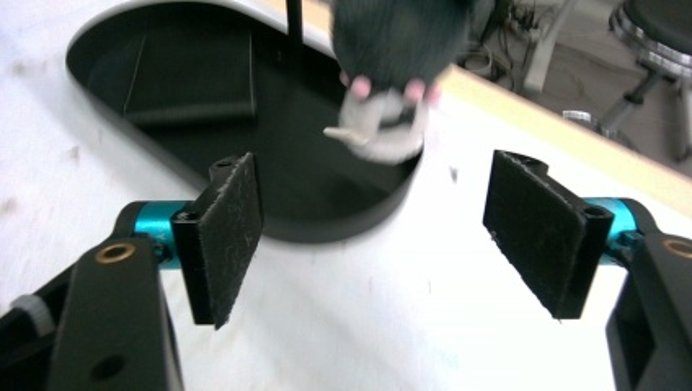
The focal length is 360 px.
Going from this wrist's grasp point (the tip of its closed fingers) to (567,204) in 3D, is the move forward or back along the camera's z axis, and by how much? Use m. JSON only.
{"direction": "back", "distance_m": 0.033}

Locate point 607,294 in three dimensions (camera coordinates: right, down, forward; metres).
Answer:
(0.163, 0.062, 0.219)

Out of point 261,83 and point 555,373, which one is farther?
point 261,83

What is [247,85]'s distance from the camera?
0.273 metres

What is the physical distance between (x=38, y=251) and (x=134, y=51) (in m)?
0.198

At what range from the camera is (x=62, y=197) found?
225 millimetres

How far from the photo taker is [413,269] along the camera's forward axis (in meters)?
0.217

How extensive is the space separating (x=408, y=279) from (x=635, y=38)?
85.5cm

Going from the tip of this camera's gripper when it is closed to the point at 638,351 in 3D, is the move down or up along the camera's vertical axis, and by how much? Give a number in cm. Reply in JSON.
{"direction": "down", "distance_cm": 2.3}

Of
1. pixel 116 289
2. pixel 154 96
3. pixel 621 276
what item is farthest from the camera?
pixel 154 96

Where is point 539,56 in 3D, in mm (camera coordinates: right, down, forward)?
(813, -583, 1477)

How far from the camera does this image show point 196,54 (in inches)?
11.61

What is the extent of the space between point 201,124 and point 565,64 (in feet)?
5.840

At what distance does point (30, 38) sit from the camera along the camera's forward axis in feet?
1.040

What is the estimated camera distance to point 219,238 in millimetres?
83

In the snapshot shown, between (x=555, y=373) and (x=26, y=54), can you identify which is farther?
(x=26, y=54)

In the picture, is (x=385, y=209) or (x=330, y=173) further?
(x=330, y=173)

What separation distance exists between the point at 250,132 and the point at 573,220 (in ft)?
0.774

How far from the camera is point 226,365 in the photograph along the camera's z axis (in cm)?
17.8

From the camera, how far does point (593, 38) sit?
171.9 centimetres

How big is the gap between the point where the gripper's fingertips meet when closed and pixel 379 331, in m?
0.107

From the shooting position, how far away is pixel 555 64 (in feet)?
5.127

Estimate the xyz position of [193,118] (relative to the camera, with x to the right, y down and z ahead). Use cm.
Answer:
(-11.1, -5.6, 25.9)

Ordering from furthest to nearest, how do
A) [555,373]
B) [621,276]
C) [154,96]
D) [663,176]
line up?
1. [663,176]
2. [154,96]
3. [621,276]
4. [555,373]

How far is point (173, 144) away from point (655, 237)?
10.62 inches

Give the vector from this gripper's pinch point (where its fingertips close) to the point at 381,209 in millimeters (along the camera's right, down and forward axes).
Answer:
(12, 2, 101)

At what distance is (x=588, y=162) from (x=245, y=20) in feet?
1.067
